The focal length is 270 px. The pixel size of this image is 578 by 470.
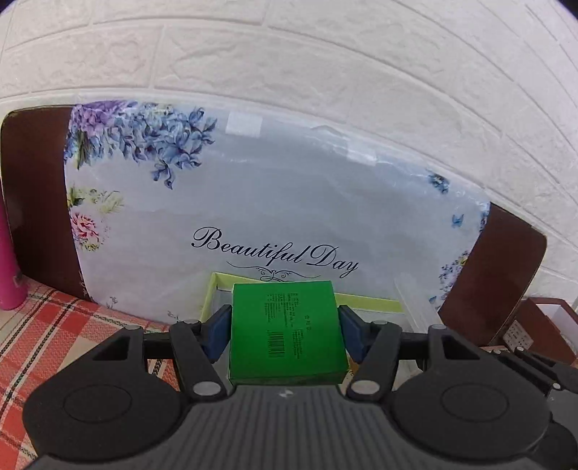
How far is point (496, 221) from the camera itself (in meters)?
0.259

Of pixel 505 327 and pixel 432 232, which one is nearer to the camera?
pixel 432 232

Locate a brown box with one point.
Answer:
[542,322]

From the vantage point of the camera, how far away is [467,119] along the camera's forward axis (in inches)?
8.69

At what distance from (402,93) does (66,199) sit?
0.366m

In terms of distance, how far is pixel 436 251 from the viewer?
273 mm

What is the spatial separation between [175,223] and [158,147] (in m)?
0.074

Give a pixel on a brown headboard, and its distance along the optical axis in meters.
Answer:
(495, 268), 0.295 meters

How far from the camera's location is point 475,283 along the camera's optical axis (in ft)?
1.002

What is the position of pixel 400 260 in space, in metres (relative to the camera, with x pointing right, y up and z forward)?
(0.126, -0.017, 0.276)

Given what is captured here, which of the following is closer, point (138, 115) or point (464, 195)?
point (138, 115)

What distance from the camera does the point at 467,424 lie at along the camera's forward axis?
0.129 ft

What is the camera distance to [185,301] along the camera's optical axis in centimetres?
29.3

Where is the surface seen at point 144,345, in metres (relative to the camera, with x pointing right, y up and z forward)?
(-0.051, -0.036, 0.083)

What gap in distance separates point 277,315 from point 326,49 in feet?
0.728

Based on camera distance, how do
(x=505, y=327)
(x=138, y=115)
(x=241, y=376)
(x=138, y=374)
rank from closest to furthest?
(x=138, y=374)
(x=241, y=376)
(x=138, y=115)
(x=505, y=327)

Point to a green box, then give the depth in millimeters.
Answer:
[287, 333], 123 millimeters

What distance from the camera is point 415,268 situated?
0.282 metres

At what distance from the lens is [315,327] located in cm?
12.5

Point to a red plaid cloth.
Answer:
(54, 325)

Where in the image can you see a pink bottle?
[9,260]

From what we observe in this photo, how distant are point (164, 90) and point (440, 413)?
283mm
